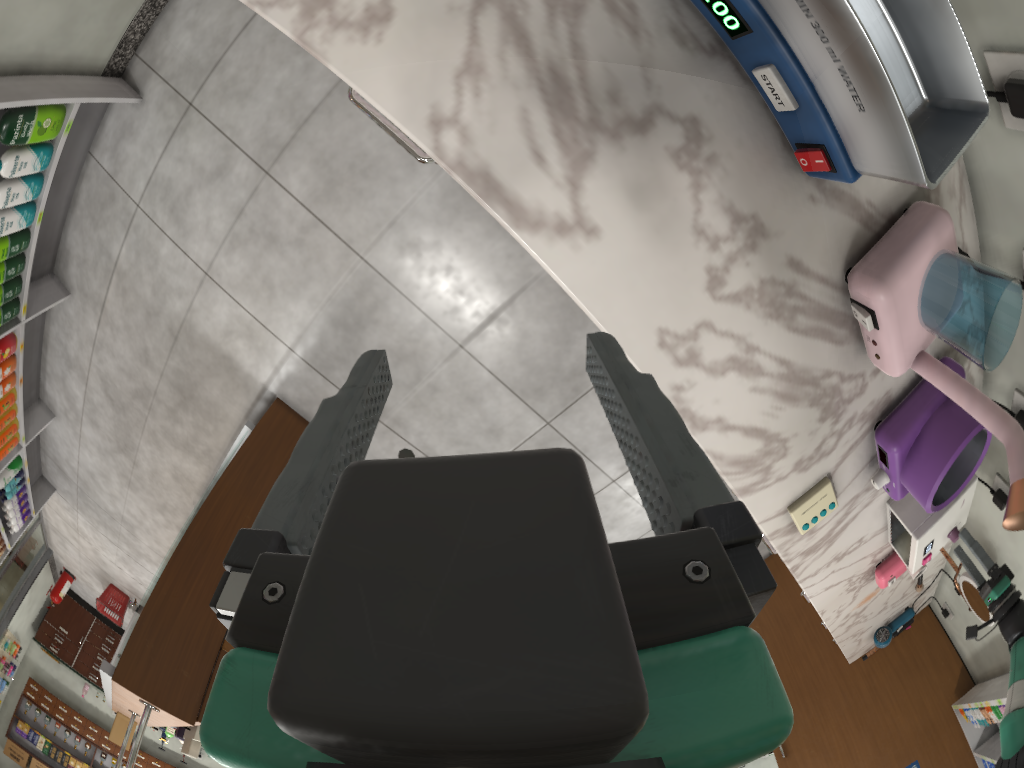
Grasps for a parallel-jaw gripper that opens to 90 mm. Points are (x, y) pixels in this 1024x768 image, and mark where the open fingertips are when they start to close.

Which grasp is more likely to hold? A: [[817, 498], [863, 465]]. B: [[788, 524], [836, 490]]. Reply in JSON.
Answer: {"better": "B", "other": "finger_hits_object"}

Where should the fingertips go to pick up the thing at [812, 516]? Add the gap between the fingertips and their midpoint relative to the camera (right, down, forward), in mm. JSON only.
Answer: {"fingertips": [[786, 524], [836, 485]], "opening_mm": 90, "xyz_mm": [409, 165, 447]}

